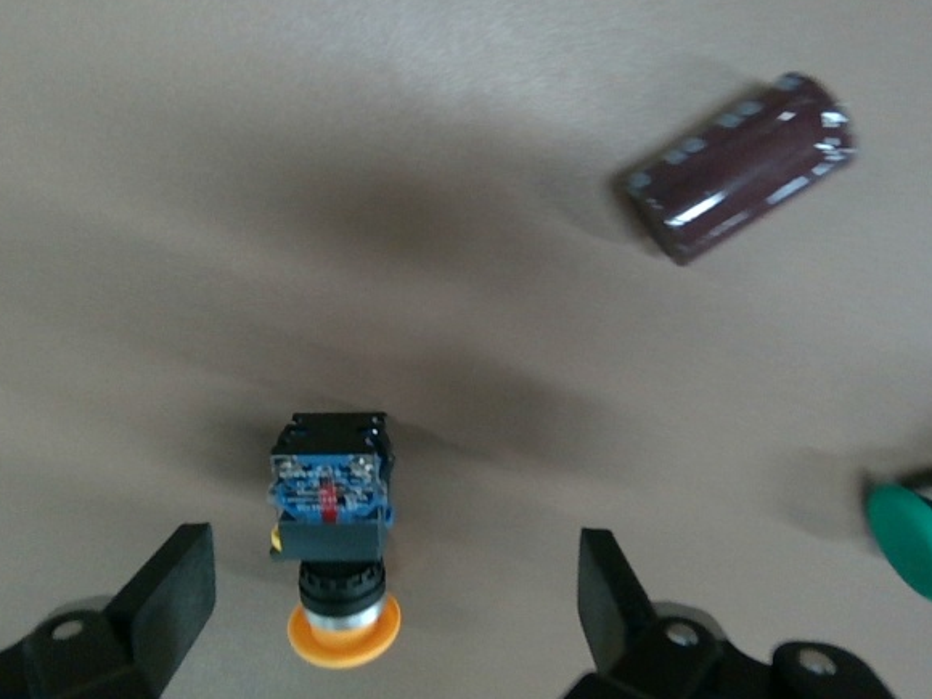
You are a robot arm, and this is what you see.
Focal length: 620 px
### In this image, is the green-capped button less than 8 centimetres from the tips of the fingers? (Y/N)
N

